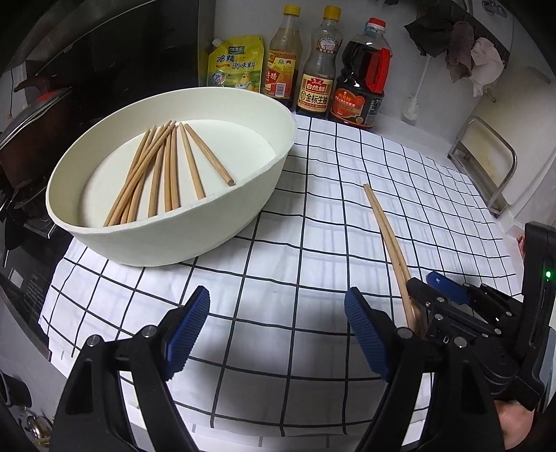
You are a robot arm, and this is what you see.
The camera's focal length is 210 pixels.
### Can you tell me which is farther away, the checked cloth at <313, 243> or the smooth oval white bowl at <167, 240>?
the checked cloth

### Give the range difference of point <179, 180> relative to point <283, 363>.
about 7.2cm

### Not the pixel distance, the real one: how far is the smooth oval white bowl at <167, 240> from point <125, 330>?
about 9.2cm

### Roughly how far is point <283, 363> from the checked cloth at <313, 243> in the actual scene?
about 11.7cm

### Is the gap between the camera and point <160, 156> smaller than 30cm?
yes

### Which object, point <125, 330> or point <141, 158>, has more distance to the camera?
point <141, 158>

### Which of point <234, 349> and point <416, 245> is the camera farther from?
point <416, 245>

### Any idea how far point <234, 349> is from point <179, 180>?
about 17.5cm

